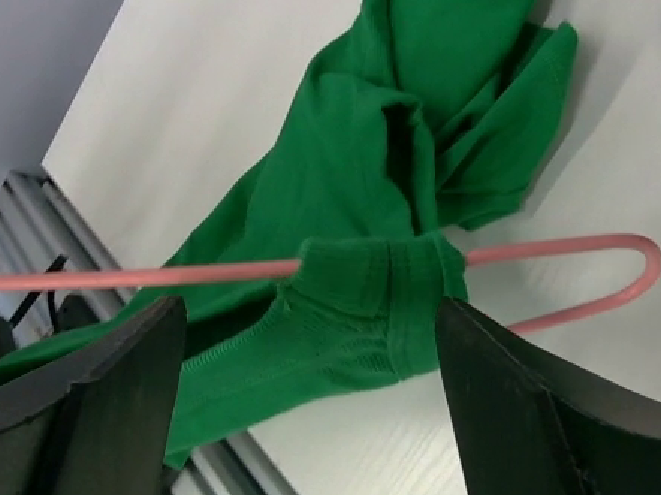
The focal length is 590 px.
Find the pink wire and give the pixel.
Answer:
(100, 275)

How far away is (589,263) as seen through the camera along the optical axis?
0.277 meters

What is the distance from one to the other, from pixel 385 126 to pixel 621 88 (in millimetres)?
116

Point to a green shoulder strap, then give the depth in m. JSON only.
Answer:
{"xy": [377, 298], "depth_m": 0.162}

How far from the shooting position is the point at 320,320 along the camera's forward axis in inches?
6.47

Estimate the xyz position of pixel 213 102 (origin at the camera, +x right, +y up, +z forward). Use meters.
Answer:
(-0.092, 0.114, 0.455)

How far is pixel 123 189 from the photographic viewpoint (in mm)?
502

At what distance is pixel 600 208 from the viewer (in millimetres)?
279

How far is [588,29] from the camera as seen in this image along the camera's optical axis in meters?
0.297

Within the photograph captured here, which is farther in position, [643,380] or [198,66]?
[198,66]

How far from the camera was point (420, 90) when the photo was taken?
0.309 meters

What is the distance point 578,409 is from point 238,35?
43.1 centimetres

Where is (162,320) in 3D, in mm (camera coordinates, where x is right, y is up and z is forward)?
(-37, -16, 128)

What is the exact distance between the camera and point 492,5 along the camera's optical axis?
0.965 ft

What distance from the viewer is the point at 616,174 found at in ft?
0.910

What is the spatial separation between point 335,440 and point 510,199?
0.545 ft

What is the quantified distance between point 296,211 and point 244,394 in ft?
0.518

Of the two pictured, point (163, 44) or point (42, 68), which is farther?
point (42, 68)
